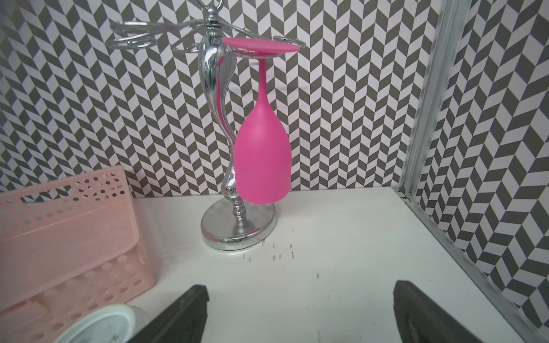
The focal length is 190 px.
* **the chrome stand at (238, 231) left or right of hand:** Left.
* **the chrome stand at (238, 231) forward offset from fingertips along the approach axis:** 19.9 centimetres.
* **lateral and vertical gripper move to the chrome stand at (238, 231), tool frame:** 9.0 centimetres to the left, 13.9 centimetres down.
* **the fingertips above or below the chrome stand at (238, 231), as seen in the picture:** Below.
